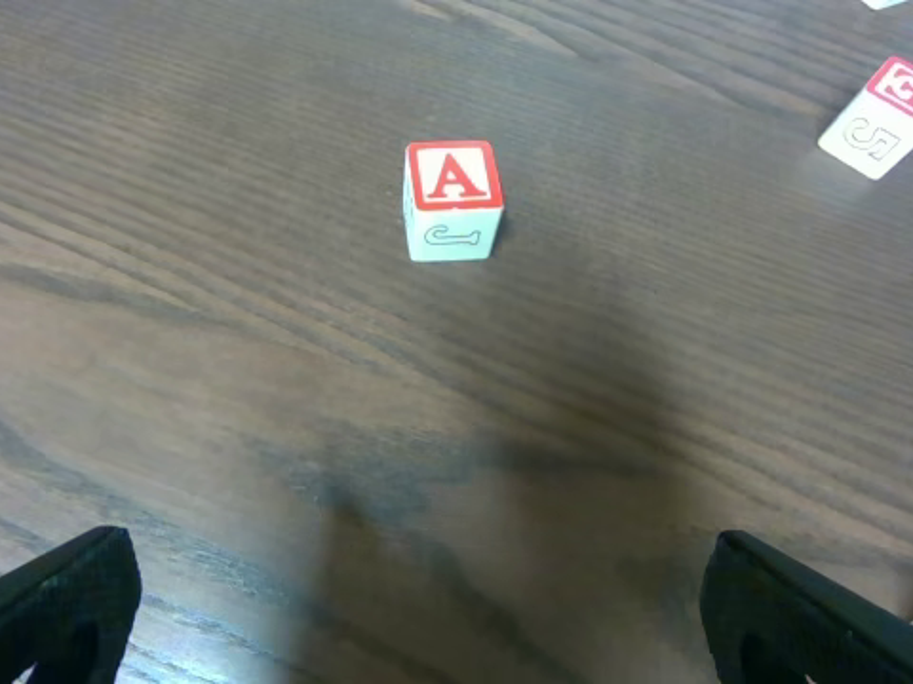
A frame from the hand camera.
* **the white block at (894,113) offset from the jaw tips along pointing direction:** 0.184 m.
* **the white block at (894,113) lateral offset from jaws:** Right by 0.187 m.
